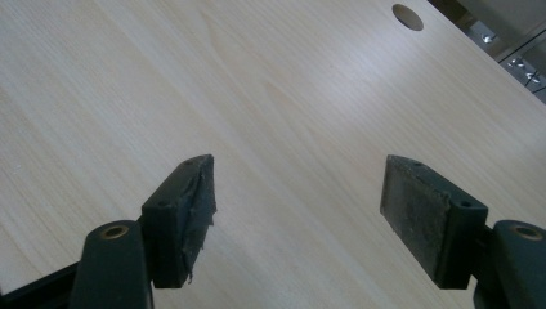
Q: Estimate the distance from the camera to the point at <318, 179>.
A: Approximately 20.7 cm.
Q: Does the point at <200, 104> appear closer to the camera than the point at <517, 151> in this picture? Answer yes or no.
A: Yes.
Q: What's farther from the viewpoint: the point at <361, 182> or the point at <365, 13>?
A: The point at <365, 13>.
